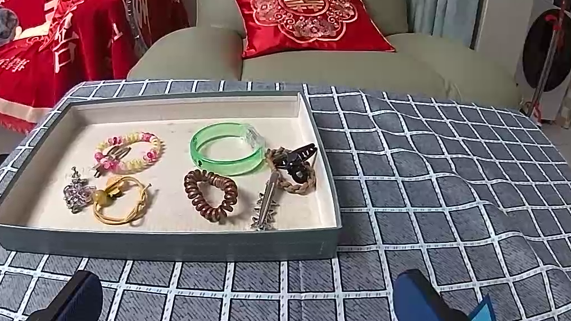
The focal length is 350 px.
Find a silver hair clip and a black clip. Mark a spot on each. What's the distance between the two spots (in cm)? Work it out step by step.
Silver hair clip: at (79, 193), depth ≈ 30.5 cm
Black clip: at (291, 160), depth ≈ 31.6 cm
Gap across the image ≈ 20.3 cm
Depth gap = 31.6 - 30.5 = 1.1 cm
Total distance = √(gap across the image² + depth gap²) = √(20.3² + 1.1²) = 20.3 cm
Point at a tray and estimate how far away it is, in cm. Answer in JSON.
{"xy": [32, 218], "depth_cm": 28.3}
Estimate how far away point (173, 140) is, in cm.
37.6
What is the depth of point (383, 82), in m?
0.699
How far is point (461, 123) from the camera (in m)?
0.412
